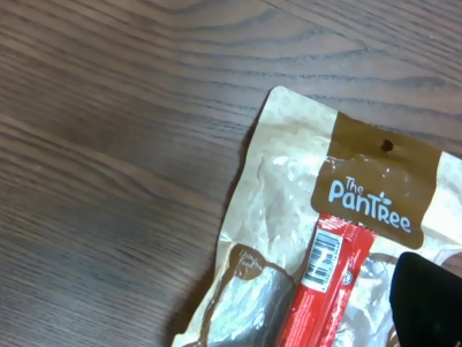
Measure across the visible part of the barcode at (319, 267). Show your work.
True span ≈ 3.3 cm
Opposite edges: (313, 289), (331, 233)
Span in pixels = √((331 - 313)² + (289 - 233)²) = 59 px
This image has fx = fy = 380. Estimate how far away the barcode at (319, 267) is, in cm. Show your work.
Depth = focal length · true span / span in pixels = 380 · 3.3 / 59 = 21.3 cm
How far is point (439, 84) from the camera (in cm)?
23.4
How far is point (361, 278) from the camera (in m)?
0.22
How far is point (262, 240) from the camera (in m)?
0.23
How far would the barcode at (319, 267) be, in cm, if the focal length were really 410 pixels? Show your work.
Depth = focal length · true span / span in pixels = 410 · 3.3 / 59 = 22.9 cm
